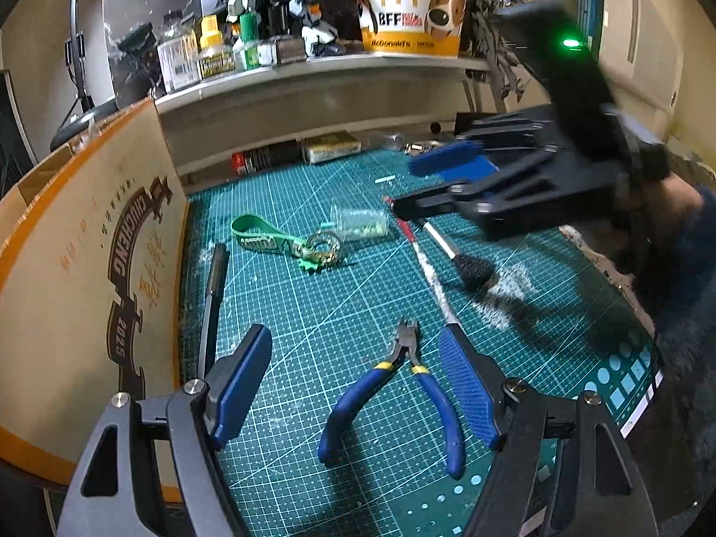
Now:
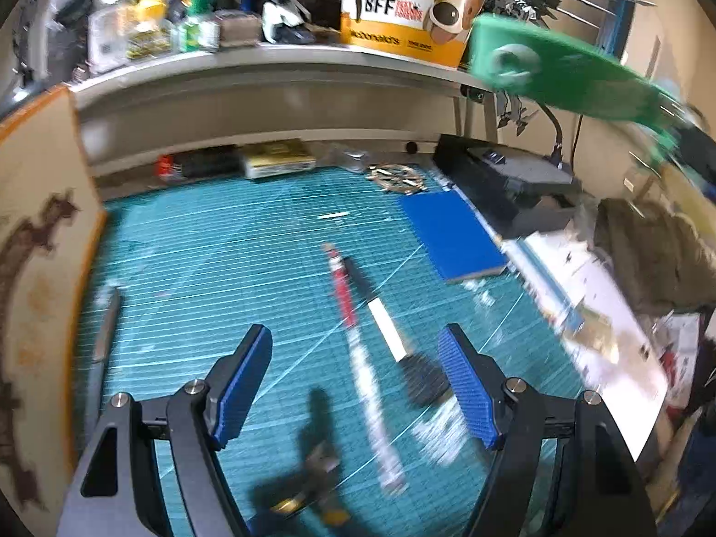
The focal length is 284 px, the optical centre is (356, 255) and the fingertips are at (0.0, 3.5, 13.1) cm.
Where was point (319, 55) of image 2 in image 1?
[353, 63]
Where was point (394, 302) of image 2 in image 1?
[443, 226]
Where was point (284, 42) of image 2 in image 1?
[323, 55]
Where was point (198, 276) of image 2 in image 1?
[286, 228]
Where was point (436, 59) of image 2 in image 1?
[440, 52]
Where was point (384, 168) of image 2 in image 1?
[416, 145]
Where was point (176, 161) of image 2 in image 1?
[249, 156]
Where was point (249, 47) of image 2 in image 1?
[299, 62]
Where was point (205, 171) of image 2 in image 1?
[273, 162]
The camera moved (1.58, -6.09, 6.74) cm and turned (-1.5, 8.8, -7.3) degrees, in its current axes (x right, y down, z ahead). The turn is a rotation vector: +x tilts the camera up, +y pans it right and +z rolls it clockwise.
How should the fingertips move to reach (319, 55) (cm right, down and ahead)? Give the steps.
Same point in image 1: (353, 63)
Lens distortion: too large to triangulate
Estimated depth ≈ 21.0 cm
Right of the camera ≈ -3.4 cm
Down from the camera ≈ -18.2 cm
From the fingertips = (right, down, depth) − fingertips = (-3.4, -18.2, 21.0) − (0.0, 3.5, 13.1) = (-3.4, -21.7, 7.9) cm
Between the fingers? no
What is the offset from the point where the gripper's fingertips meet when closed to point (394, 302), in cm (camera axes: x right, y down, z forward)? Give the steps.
Same point in image 1: (443, 226)
Lens distortion: small
Corrected for the turn = (443, 226) rotated by (1.5, -8.8, 7.3) degrees = (401, 228)
Parallax in y = 228 − 302 = -74 px
Pixels from centre = 228 − 255 = -27 px
Depth = (focal length × move down − pixels from centre × move ahead) / parallax = (284 × (-6.09) − (-27) × 6.74) / (-74) = (-1729.56 − (-181.98)) / (-74) = -1547.58 / (-74) = 20.9 cm
Right of the camera = (x − centre x) × depth / focal length = (394 − 356) × 20.9 / 284 = 2.8 cm
Down from the camera = (y − centre y) × depth / focal length = (302 − 255) × 20.9 / 284 = 3.5 cm
From the fingertips = (right, down, depth) − fingertips = (2.8, 3.5, 20.9) − (0.0, 3.5, 13.1) = (2.8, 0.0, 7.8) cm
Between the fingers? no
